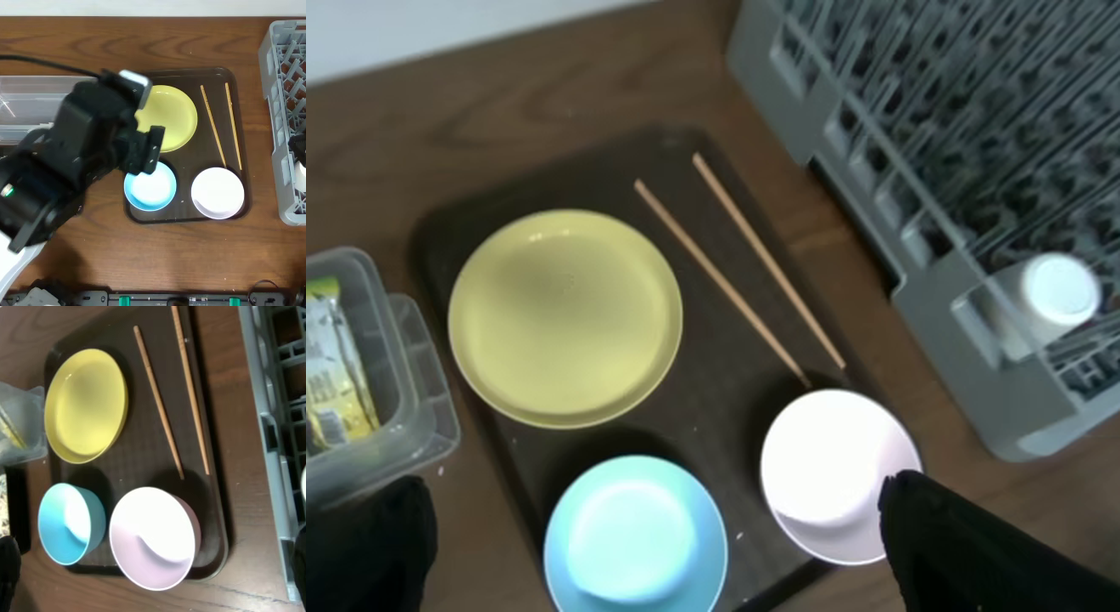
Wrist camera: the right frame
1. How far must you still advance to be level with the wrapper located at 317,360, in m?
0.233
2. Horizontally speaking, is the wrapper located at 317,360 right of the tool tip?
nope
